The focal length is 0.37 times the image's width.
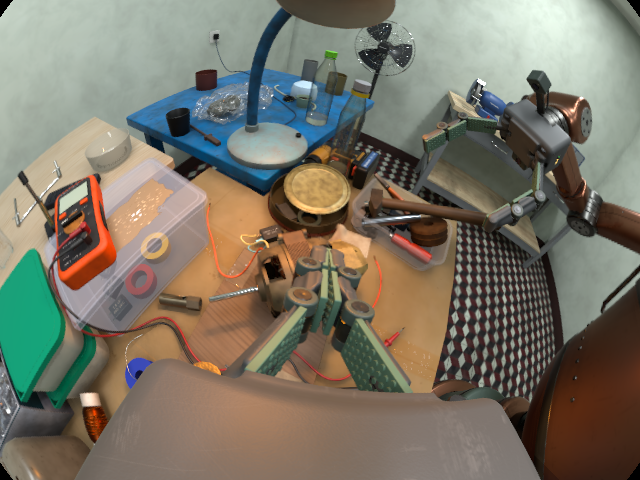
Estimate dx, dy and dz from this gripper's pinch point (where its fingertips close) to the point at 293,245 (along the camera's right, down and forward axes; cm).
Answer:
(-3.6, -1.6, 12.1)

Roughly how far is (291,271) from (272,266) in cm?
8.8

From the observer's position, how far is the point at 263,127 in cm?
53.0

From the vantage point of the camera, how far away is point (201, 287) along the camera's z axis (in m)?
0.34

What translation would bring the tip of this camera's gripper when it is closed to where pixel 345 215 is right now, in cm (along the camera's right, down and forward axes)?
(4.7, -7.1, 29.3)

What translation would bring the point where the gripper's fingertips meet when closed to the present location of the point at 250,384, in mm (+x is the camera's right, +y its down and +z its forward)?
(-18, 7, -128)

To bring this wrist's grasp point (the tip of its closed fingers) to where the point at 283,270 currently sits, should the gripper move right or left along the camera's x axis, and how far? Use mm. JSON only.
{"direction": "left", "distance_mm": 46}

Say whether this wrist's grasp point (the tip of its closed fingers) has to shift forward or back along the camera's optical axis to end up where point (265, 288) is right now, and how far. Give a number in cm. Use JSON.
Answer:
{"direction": "forward", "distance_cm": 11.0}

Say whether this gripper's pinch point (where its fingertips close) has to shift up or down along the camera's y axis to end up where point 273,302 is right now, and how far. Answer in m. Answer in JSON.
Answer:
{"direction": "down", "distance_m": 0.050}

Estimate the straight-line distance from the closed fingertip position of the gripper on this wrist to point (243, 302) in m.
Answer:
0.21

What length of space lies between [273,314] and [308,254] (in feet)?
0.35

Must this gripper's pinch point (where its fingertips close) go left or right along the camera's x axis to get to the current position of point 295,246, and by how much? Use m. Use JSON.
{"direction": "left", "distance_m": 0.034}

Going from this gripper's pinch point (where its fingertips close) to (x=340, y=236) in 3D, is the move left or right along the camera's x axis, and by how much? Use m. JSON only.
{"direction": "right", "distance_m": 0.035}

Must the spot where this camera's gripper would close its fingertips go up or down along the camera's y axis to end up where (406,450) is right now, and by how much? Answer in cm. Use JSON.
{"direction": "down", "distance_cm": 1.6}

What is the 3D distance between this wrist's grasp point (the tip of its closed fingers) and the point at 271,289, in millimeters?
115

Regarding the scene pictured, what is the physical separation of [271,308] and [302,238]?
98mm

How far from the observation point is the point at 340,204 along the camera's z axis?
1.520ft

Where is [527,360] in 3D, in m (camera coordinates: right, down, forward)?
(1.514, 0.879, 1.072)

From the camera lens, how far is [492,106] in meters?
1.03

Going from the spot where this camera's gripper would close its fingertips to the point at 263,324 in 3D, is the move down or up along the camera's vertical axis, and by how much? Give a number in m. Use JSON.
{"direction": "down", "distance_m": 0.099}
